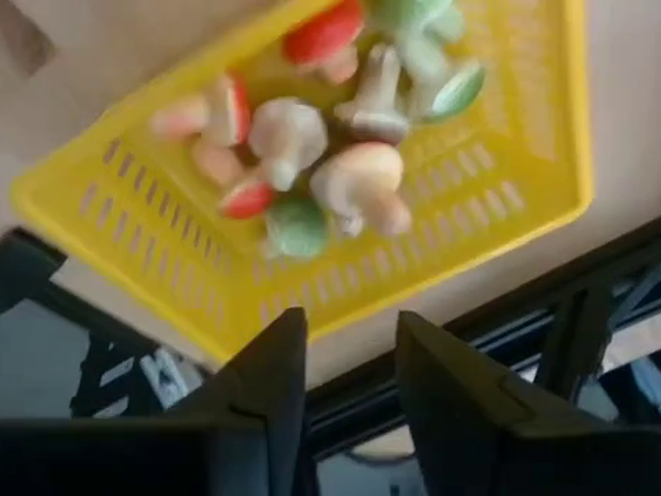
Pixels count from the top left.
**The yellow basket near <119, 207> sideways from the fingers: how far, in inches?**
Left by 3 inches

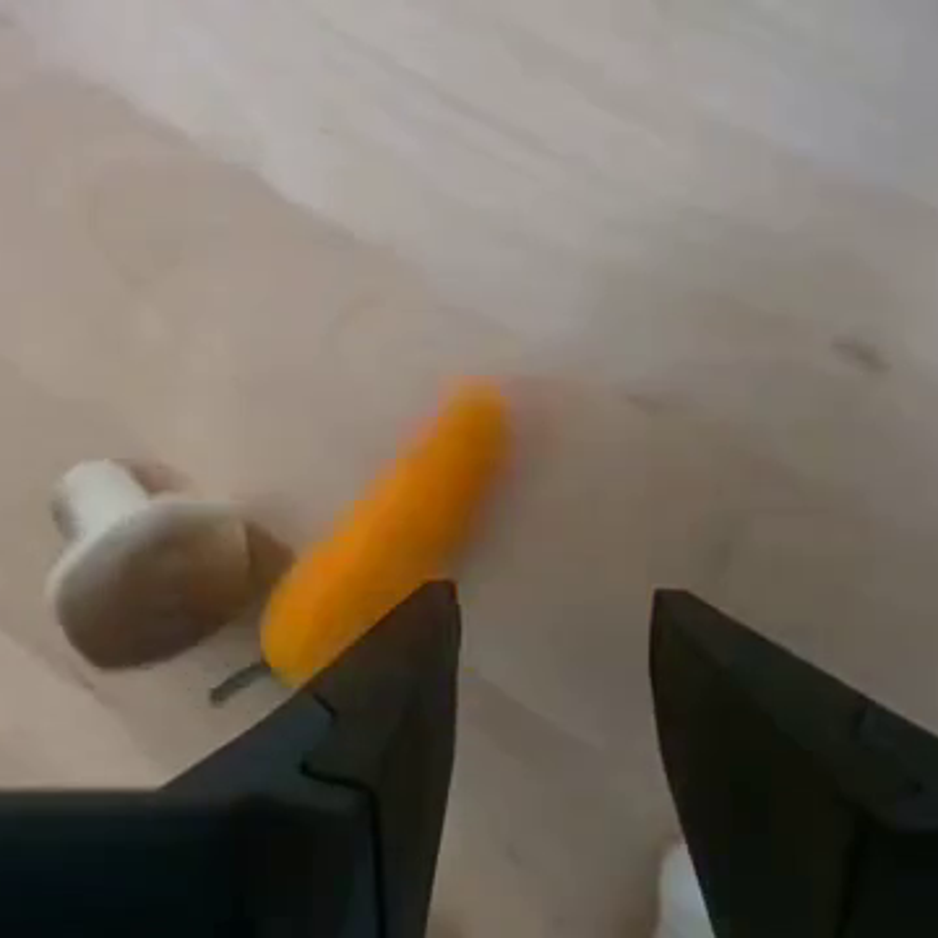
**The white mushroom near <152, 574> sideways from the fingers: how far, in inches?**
Left by 2 inches

